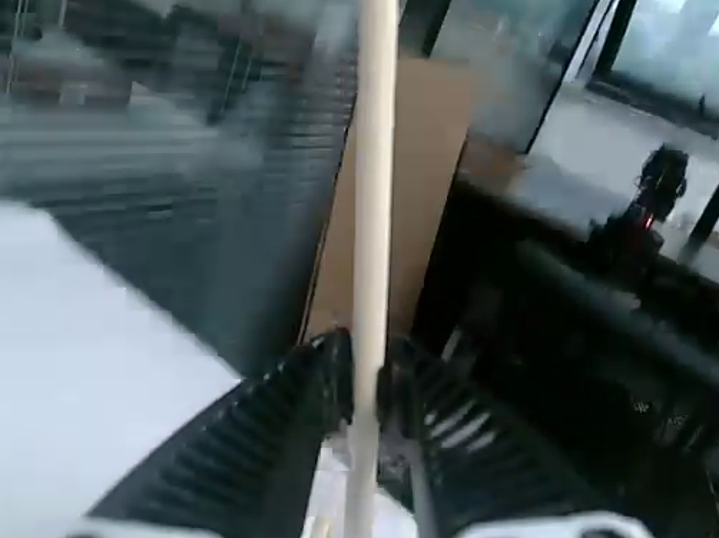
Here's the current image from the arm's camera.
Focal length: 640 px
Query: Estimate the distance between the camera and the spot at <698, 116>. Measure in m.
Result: 1.839 meters
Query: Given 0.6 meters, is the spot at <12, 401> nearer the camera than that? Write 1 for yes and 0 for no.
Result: 1
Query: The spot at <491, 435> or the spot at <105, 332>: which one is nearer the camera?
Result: the spot at <491, 435>
